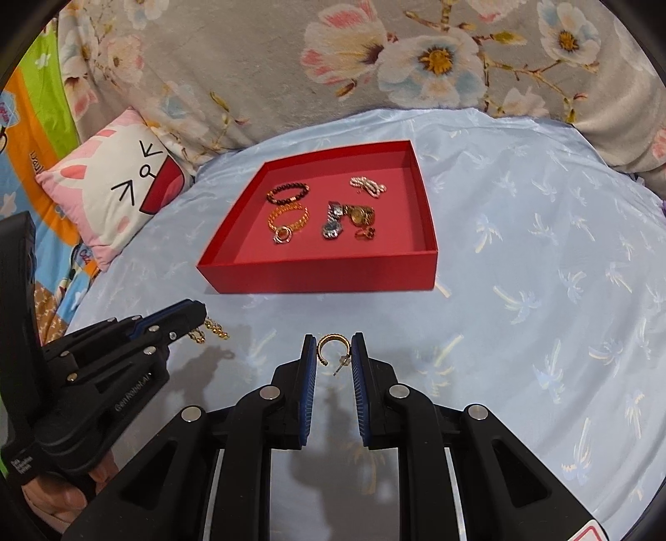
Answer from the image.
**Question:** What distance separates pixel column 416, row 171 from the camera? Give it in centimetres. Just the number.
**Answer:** 30.3

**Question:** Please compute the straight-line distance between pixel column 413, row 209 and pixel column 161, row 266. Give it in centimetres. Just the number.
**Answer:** 40.1

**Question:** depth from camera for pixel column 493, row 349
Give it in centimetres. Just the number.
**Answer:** 17.6

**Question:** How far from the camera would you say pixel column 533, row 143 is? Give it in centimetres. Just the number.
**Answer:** 30.6

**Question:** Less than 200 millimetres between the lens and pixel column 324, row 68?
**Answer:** No

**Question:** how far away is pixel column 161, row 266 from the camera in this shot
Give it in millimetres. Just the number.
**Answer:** 366

